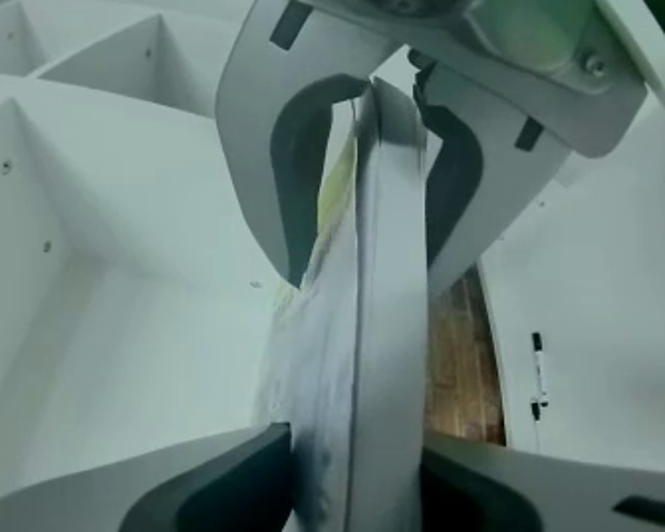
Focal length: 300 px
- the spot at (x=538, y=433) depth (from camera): 45.0 centimetres.
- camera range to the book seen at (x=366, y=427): 7.5 centimetres.
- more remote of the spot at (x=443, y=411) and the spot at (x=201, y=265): The spot at (x=443, y=411).
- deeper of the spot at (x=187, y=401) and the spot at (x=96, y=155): The spot at (x=187, y=401).
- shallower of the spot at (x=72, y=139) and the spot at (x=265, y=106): The spot at (x=265, y=106).
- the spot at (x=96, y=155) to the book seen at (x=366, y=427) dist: 30.6 centimetres.
